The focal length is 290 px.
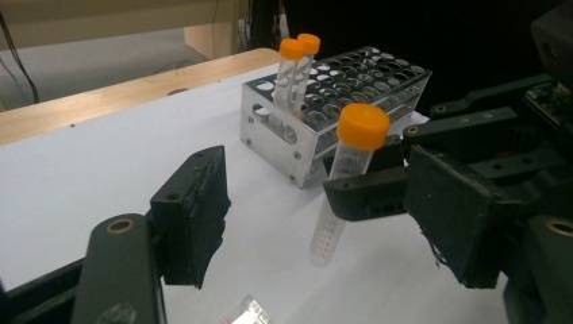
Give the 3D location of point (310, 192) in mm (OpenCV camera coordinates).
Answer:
(24, 31, 300)

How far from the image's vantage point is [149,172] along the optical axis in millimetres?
292

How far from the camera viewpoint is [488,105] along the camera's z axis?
0.148 meters

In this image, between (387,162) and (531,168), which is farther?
(387,162)

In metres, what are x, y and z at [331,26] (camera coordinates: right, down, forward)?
(0.193, -0.576, 1.239)

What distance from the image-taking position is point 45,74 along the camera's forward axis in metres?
1.644

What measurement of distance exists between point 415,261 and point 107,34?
155.1 centimetres

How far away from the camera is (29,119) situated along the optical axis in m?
0.354

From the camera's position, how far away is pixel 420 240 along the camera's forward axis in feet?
0.890

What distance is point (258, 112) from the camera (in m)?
0.313

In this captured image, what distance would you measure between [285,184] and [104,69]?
1931mm

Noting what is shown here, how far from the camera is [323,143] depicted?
10.86 inches

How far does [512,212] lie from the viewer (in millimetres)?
65

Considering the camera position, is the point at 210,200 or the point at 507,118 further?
the point at 507,118

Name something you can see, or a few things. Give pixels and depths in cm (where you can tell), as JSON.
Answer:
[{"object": "metal rack", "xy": [377, 87], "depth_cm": 34.1}, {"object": "tube", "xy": [329, 236]}]

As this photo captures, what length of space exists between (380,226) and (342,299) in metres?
0.085

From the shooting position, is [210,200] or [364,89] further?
[364,89]

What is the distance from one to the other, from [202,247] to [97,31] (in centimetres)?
156.2
